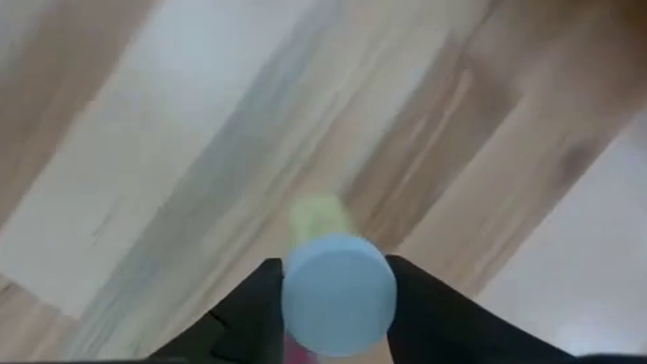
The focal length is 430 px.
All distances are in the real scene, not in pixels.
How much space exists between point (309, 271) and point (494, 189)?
0.119m

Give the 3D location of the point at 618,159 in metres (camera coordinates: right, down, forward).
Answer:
(0.124, -0.009, 0.188)

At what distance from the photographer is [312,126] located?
6.55 inches

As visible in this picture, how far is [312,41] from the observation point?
162 mm

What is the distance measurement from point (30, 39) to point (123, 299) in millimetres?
104

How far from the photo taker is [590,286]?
19.6 centimetres

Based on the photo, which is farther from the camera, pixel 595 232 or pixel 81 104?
pixel 595 232

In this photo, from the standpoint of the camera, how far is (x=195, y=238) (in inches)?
6.55

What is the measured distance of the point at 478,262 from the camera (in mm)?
186

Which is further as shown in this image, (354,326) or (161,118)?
(161,118)

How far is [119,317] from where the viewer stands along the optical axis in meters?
0.167

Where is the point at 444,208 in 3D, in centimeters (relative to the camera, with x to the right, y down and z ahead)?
(5.0, 1.1, 18.0)

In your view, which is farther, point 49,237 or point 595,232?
point 595,232

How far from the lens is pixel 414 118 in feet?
0.564

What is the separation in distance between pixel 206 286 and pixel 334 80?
9.7 cm

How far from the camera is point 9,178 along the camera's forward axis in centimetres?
15.2

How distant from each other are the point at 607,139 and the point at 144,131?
18.8 cm
